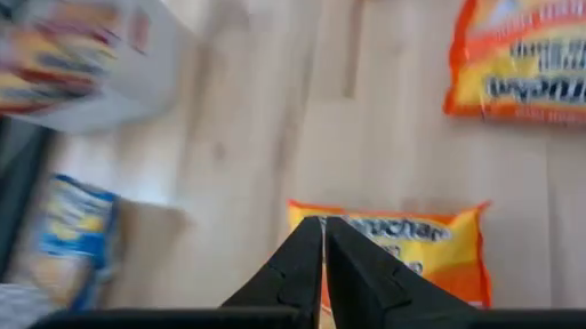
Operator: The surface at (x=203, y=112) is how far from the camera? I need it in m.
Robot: That's 0.373 m.
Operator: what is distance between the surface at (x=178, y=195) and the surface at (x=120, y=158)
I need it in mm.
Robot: Close to 105 mm.
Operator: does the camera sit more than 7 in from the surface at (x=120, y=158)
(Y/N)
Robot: Y
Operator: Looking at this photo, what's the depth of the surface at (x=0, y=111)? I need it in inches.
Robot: The surface at (x=0, y=111) sits about 15.0 in away.
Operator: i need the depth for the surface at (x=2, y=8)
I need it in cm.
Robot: Somewhere near 268.3 cm.
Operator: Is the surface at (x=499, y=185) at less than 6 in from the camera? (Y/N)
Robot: N
